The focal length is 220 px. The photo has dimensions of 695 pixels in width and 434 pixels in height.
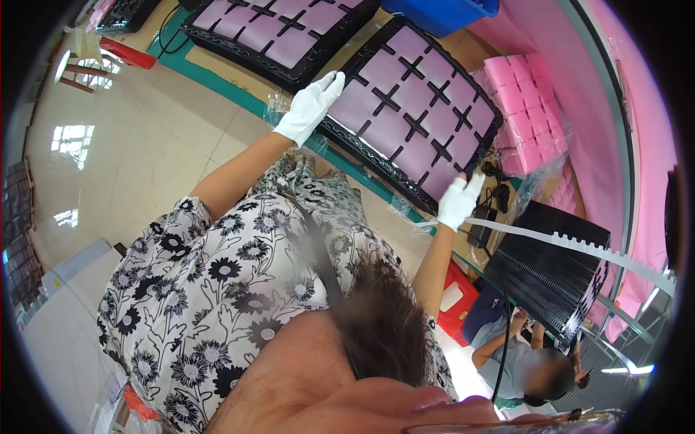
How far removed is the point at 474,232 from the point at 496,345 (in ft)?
2.602

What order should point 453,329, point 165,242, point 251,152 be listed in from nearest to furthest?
point 165,242, point 251,152, point 453,329

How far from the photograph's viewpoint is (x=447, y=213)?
0.398 m

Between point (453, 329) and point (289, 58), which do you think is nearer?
point (289, 58)

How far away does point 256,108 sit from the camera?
454mm

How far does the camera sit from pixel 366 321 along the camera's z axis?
0.160 m

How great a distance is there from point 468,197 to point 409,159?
14.5 centimetres

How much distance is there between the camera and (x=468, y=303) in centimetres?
121.7

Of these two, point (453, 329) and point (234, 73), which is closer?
point (234, 73)

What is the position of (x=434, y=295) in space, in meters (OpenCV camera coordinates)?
(0.168, 0.142, 0.381)

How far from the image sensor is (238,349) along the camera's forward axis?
0.110 meters

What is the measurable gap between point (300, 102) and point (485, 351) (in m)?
1.300

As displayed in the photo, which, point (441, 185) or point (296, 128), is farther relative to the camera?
point (441, 185)

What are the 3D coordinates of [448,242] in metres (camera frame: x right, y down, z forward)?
(0.200, 0.043, 0.400)

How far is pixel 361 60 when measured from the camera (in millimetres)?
357

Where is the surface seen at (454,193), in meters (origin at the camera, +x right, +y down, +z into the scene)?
(0.212, -0.052, 0.394)

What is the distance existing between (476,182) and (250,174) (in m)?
0.436

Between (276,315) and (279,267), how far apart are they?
0.161 ft

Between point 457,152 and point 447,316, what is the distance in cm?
121.4

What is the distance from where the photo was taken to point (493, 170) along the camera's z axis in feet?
1.911

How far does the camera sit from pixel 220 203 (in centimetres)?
29.2

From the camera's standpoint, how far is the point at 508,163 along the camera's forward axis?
543 mm

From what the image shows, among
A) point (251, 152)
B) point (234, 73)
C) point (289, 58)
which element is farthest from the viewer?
point (234, 73)
